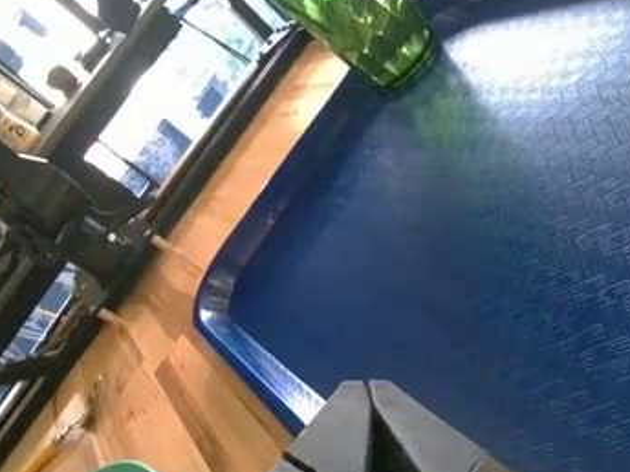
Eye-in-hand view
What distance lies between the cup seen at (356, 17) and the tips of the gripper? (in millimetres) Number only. 406
